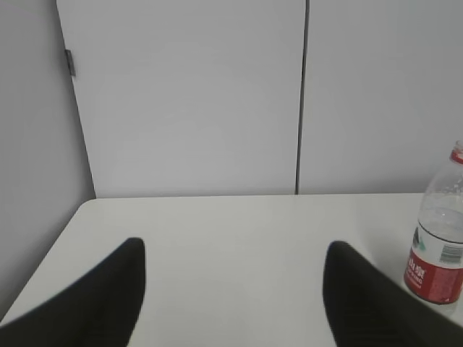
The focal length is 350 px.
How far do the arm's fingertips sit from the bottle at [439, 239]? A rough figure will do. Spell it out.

thirty-four centimetres

